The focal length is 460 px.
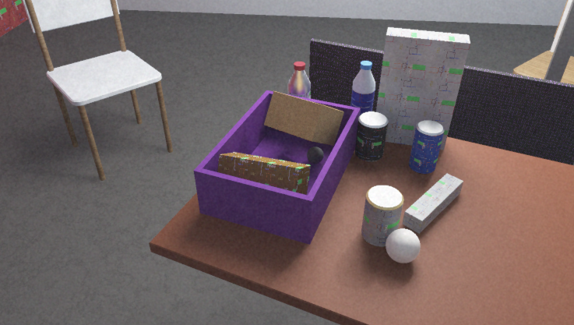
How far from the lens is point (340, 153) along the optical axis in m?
1.048

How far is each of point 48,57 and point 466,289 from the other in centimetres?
218.2

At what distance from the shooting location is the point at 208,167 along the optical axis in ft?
3.242

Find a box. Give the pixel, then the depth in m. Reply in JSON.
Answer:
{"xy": [432, 203], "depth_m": 1.000}

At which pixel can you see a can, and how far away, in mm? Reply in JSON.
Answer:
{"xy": [371, 136], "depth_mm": 1133}

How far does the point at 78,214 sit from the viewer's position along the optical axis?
7.008ft

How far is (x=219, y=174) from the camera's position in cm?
94.6

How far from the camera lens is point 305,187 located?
98.8 cm

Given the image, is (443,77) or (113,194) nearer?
(443,77)

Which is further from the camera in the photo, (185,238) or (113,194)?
(113,194)

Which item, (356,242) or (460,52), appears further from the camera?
(460,52)

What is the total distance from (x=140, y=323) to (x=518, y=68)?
2.123m

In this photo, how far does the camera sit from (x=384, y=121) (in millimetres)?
1133

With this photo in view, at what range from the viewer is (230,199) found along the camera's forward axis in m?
0.964

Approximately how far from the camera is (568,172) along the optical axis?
3.764 feet

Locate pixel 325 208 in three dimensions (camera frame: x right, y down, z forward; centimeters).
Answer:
(8.5, 10.2, 102.0)

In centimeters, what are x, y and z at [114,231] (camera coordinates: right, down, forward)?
(-76.3, 30.4, 205.2)

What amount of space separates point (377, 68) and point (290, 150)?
496 mm

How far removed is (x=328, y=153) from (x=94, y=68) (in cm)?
161.6
